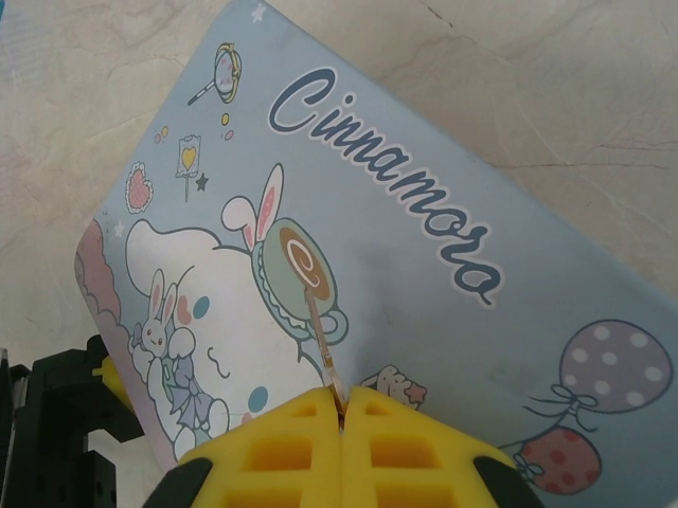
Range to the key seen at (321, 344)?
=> It's 0.103 m away.
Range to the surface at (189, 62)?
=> It's 0.146 m away.
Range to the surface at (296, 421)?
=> It's 0.076 m away.
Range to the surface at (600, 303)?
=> It's 0.075 m away.
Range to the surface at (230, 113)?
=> It's 0.131 m away.
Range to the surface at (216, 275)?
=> It's 0.127 m away.
